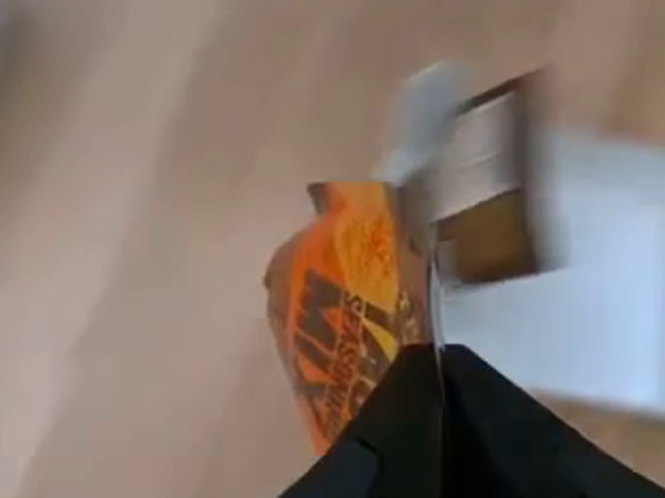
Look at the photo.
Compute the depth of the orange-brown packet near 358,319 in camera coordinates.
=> I'd estimate 0.135 m.
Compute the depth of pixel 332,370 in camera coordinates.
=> I'd estimate 0.139 m.
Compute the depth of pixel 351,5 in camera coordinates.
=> I'd estimate 0.395 m.
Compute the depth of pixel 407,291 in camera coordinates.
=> I'd estimate 0.127 m.
